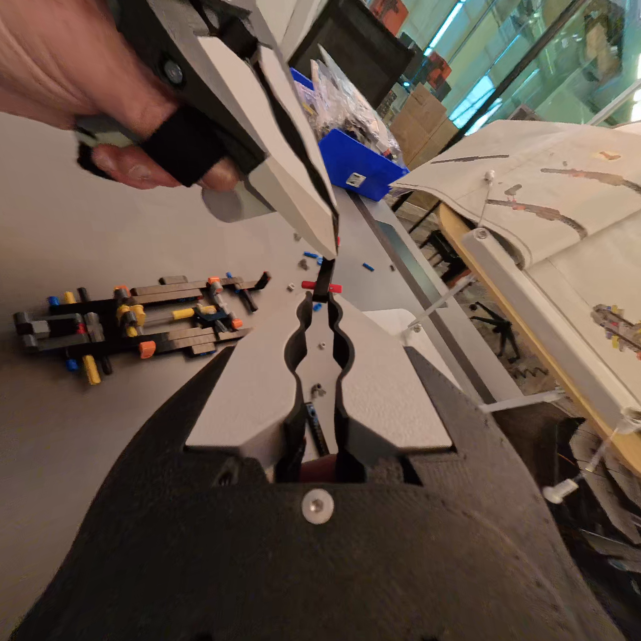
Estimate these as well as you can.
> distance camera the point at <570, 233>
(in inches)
9.7
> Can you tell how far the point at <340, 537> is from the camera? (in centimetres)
4.5
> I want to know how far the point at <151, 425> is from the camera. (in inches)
2.7
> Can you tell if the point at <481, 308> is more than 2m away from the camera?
yes
